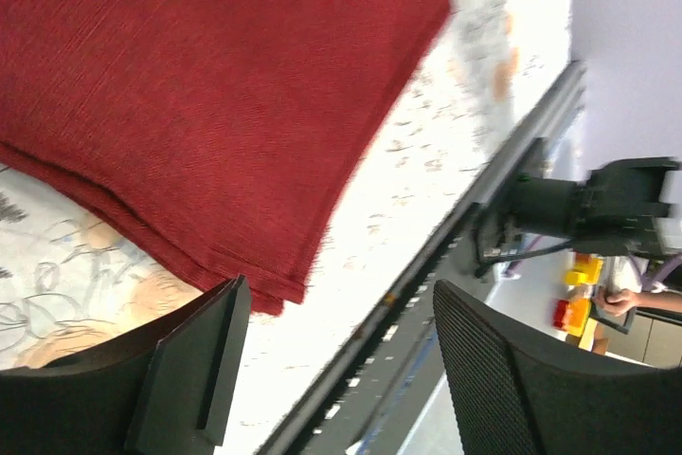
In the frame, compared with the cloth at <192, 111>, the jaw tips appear lower.
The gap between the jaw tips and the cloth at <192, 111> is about 3 in.
